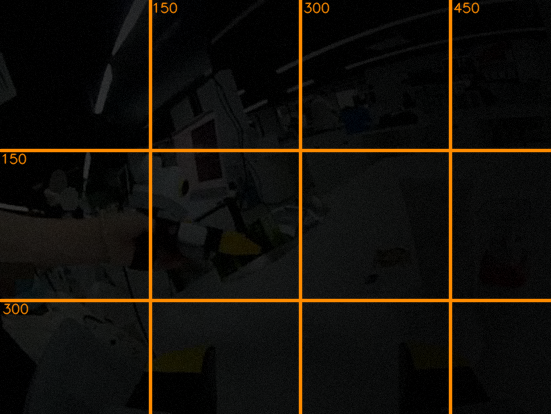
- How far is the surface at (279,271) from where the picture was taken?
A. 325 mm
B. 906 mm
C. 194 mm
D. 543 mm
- D
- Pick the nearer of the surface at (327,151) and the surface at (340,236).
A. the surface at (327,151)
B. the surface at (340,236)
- B
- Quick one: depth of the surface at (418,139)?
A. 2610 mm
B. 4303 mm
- A
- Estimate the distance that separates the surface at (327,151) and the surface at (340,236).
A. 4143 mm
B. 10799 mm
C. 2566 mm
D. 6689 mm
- C
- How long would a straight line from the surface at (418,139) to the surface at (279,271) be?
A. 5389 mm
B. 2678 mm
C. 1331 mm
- B
